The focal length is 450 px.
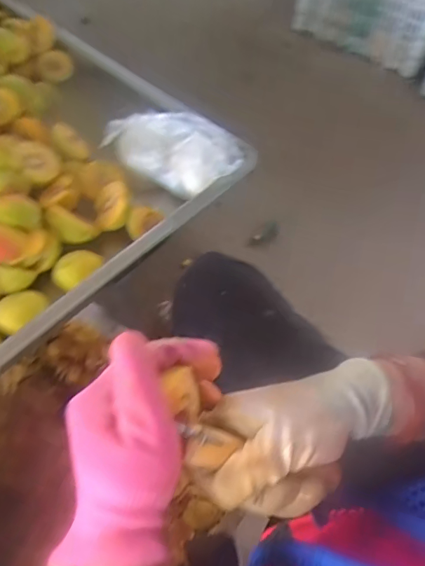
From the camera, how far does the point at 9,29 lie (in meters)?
0.756

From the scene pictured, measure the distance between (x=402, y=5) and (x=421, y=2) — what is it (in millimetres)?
64

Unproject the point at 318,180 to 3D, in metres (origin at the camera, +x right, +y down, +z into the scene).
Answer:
(0.395, -0.385, 1.698)

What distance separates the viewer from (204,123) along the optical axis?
649 millimetres

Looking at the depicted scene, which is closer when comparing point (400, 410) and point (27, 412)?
point (400, 410)

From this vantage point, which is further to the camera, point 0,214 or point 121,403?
point 0,214

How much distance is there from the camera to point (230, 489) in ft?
0.881

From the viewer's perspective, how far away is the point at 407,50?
5.027 feet

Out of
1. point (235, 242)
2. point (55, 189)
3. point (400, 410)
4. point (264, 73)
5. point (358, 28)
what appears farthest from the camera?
point (358, 28)

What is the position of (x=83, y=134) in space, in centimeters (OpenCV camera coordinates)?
(-23.6, -27.2, 83.0)

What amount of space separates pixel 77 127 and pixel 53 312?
49.3 cm

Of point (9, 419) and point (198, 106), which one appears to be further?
point (198, 106)

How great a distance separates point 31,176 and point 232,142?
284 millimetres

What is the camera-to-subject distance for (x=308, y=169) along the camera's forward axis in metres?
1.671

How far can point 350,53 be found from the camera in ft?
5.097

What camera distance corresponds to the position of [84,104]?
815 mm

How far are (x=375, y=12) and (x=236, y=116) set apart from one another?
0.596 metres

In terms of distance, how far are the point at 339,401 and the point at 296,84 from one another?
131.6cm

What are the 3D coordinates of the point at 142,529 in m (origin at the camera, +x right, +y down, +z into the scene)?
(-0.038, 0.135, 0.249)

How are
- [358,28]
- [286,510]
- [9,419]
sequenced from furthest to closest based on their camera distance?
[358,28] → [9,419] → [286,510]

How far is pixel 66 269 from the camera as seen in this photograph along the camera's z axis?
55.3cm

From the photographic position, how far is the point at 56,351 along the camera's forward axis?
2.357 ft

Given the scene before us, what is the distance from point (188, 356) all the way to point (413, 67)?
5.362ft
